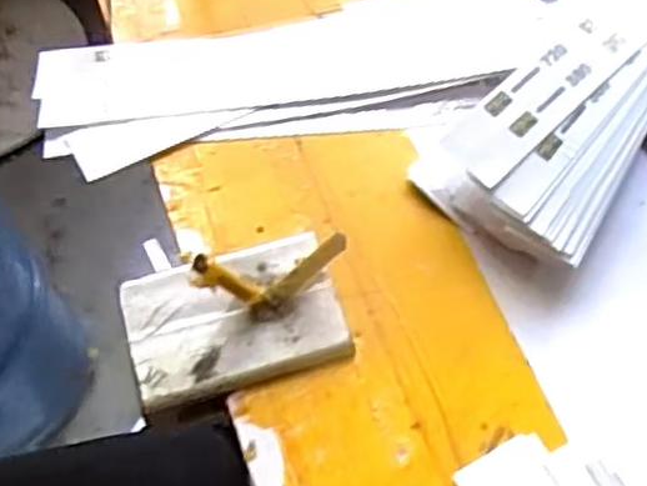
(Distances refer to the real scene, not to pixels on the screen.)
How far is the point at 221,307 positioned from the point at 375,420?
0.246 feet

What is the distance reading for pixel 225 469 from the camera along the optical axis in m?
0.615

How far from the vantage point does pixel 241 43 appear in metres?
0.394

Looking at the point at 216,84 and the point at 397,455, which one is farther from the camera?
the point at 216,84

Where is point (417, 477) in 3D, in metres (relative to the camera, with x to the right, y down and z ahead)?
(0.035, 0.085, 0.290)

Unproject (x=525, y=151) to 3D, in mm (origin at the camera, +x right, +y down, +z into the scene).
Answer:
(86, -39, 332)

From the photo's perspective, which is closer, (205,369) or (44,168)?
(205,369)

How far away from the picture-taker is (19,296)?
94.0 centimetres

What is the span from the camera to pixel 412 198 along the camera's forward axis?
354mm

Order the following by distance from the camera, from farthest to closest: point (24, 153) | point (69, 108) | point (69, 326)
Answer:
point (24, 153) → point (69, 326) → point (69, 108)

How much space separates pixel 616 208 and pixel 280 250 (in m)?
0.145

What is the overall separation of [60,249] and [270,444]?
38.03 inches

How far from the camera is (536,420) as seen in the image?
0.299 metres

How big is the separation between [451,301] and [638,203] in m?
0.095

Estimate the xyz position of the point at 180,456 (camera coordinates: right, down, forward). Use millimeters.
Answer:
(-104, 158, 613)

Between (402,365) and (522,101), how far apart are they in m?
0.126

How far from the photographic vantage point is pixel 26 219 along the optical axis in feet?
4.060

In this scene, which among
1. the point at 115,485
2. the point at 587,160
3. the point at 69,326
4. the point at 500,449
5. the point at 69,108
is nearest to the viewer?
the point at 500,449

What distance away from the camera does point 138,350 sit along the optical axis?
312 mm

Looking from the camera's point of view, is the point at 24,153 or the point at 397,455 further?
the point at 24,153

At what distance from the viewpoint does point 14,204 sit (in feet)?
4.085

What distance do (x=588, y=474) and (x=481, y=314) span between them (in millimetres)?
74

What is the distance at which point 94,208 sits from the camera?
1210 millimetres
